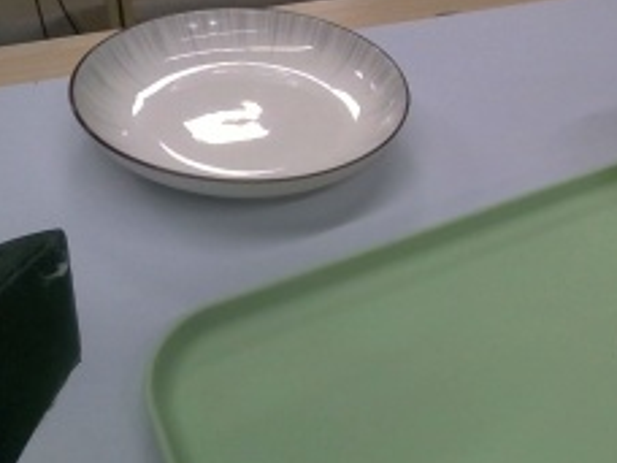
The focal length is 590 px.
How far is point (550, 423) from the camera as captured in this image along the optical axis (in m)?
0.211

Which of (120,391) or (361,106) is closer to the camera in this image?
(120,391)

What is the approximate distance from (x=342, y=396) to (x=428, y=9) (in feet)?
1.384

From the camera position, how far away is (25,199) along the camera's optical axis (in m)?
0.275

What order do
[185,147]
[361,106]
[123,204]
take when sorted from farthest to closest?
[361,106] > [185,147] > [123,204]

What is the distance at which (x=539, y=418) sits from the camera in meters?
0.212

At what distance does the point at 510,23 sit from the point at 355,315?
33.2cm

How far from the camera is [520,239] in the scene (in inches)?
10.92

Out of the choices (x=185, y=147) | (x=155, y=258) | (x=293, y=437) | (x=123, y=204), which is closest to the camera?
(x=293, y=437)

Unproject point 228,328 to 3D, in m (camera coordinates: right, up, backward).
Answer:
(-0.031, -0.037, -0.225)

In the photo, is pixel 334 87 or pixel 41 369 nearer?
pixel 41 369

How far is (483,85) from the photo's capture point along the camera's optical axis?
0.388 metres

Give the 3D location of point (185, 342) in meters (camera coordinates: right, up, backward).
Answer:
(-0.045, -0.041, -0.216)

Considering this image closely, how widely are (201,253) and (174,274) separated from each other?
17 millimetres

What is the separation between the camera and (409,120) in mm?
350

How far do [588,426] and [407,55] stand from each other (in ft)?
0.906

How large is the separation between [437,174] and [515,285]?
82mm

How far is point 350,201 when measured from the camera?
29.3 cm

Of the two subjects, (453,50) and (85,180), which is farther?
(453,50)

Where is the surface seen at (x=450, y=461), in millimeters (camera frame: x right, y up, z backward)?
(47, -76, -197)

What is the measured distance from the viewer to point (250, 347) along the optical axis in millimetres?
221

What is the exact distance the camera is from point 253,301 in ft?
0.754

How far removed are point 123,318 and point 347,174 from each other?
11.8 centimetres
